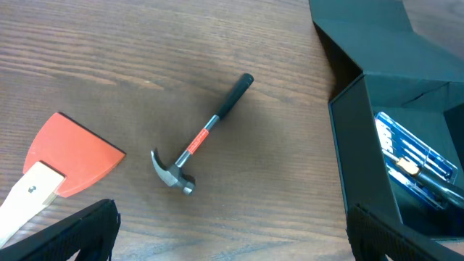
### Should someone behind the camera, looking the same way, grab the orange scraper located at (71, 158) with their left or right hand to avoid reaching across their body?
Left

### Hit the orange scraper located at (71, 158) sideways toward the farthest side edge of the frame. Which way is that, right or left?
Right

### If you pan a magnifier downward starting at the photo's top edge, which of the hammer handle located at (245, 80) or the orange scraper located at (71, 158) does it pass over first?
The hammer handle

